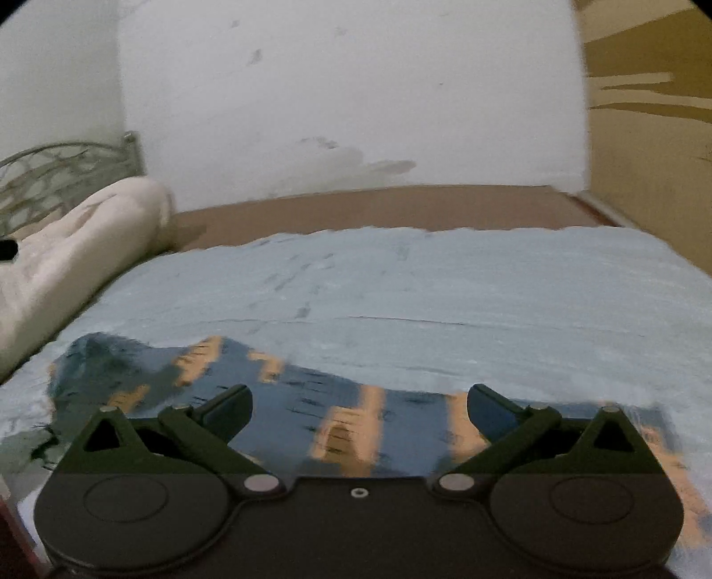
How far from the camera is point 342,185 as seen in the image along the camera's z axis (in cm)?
140.6

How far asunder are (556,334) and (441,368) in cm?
13.1

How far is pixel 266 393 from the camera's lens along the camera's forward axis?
0.273m

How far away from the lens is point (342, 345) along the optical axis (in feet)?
1.089

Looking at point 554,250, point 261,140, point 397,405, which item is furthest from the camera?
point 261,140

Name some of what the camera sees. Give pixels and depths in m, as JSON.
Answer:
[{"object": "ribbed pale-blue bedspread", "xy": [445, 290], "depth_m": 0.393}]

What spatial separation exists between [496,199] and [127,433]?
1.115m

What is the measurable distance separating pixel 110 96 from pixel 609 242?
91.43 inches

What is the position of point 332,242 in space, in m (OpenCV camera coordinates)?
(-0.050, -0.114, 0.592)

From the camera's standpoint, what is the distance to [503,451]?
0.067 metres

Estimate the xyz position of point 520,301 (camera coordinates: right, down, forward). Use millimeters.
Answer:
(185, -6, 354)

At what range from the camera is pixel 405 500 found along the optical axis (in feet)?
0.167

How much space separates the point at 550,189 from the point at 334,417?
1215mm

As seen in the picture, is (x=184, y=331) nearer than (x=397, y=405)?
No

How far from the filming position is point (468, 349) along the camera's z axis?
30.0 cm

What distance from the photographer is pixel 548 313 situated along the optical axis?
32.7 centimetres

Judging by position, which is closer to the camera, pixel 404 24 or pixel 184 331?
pixel 184 331

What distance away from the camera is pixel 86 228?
1.984 feet
